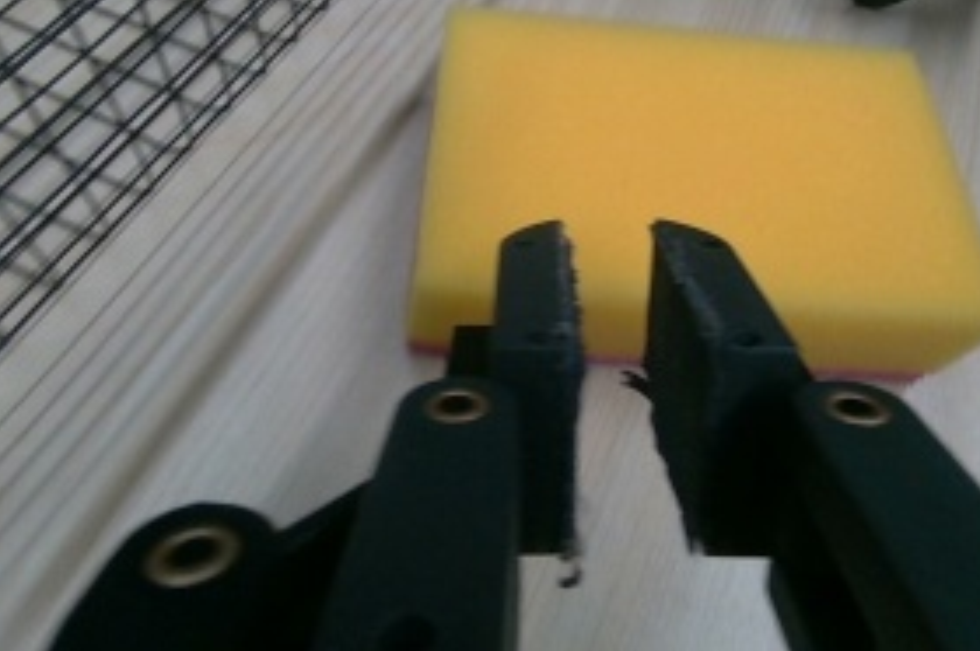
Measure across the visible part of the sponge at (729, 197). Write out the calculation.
Real size ~ 11.1 cm
Edges: (426, 179), (974, 212)
Size in the image = sqrt((974 - 426)**2 + (212 - 179)**2) = 549 px
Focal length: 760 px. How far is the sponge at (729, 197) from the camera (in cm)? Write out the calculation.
Distance = focal length * real size / size in the image = 760 * 11.1 / 549 = 15.4 cm
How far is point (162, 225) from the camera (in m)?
0.161
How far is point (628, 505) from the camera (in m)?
0.144
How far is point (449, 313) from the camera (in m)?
0.127
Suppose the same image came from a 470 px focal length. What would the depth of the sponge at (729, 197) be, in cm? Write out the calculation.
Distance = focal length * real size / size in the image = 470 * 11.1 / 549 = 9.5 cm
